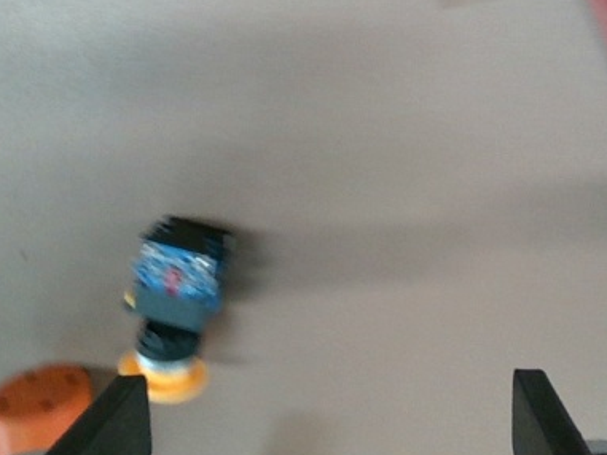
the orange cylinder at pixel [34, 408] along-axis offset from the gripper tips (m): 0.123
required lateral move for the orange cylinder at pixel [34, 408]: left
